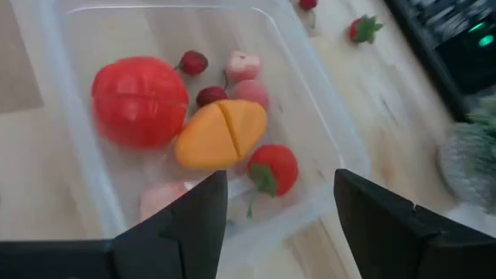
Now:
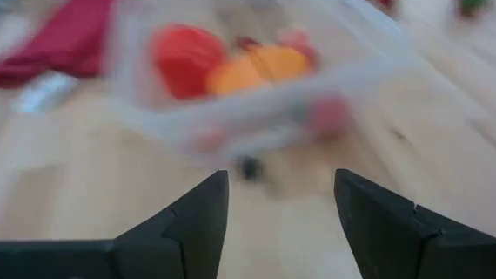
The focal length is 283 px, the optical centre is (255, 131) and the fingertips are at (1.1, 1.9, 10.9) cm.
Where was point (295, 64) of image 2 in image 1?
[258, 127]
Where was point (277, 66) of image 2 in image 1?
[241, 129]
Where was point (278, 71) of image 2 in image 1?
[244, 132]
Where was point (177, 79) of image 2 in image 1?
[137, 135]
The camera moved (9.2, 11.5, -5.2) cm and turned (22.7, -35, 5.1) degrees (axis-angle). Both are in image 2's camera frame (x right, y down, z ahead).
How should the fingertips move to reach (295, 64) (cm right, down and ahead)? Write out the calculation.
Match in image 1: (258, 127)
Lens distortion: small
Corrected for the turn = (258, 127) rotated by (-22.7, 35, -5.1) degrees = (476, 253)
Shift in y = 253 − 64 = 189 px
Pixels from centre = 253 − 131 = 122 px
Depth = (focal length × move down − pixels from centre × move ahead) / shift = (283 × 11.5 − 122 × (-5.2)) / 189 = (3254.5 − (-634.4)) / 189 = 3888.9 / 189 = 20.6 cm
Right of the camera = (x − centre x) × depth / focal length = (295 − 255) × 20.6 / 283 = 2.9 cm
Down from the camera = (y − centre y) × depth / focal length = (64 − 131) × 20.6 / 283 = -4.9 cm
Offset = (right, down, depth) − fingertips = (2.9, -4.9, 20.6) − (1.1, 1.9, 10.9) = (1.8, -6.8, 9.7) cm
Between the fingers? no
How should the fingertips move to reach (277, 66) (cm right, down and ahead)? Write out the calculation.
Match in image 1: (241, 129)
Lens distortion: small
Corrected for the turn = (241, 129) rotated by (-22.7, 35, -5.1) degrees = (450, 255)
Shift in y = 255 − 66 = 189 px
Pixels from centre = 255 − 131 = 124 px
Depth = (focal length × move down − pixels from centre × move ahead) / shift = (283 × 11.5 − 124 × (-5.2)) / 189 = (3254.5 − (-644.8)) / 189 = 3899.3 / 189 = 20.6 cm
Right of the camera = (x − centre x) × depth / focal length = (277 − 255) × 20.6 / 283 = 1.6 cm
Down from the camera = (y − centre y) × depth / focal length = (66 − 131) × 20.6 / 283 = -4.7 cm
Offset = (right, down, depth) − fingertips = (1.6, -4.7, 20.6) − (1.1, 1.9, 10.9) = (0.5, -6.6, 9.7) cm
Between the fingers? no
